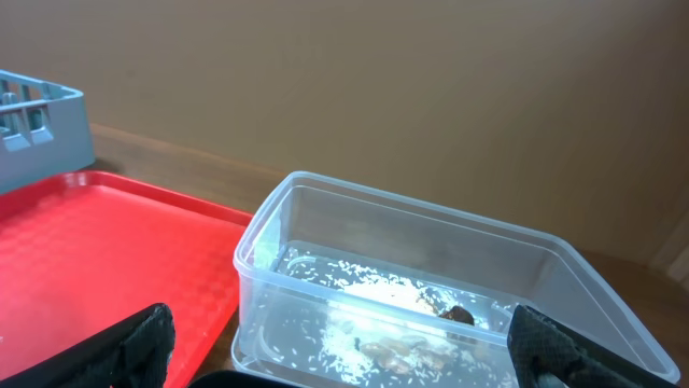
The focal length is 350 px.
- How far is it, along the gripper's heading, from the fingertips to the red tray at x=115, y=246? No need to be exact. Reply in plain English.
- Projected onto the approach axis, the distance from the fingertips to the red tray comes to 24 cm.
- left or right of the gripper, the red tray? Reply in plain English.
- Compared with the jaws, the red tray is off to the left.
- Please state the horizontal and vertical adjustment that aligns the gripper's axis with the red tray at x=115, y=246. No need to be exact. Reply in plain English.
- The alignment correction needed for the red tray at x=115, y=246 in the gripper frame is 24 cm to the left and 13 cm down.
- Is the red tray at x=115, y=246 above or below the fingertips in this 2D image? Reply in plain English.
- In the 2D image, the red tray at x=115, y=246 is above the fingertips.
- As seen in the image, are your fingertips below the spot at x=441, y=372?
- No.
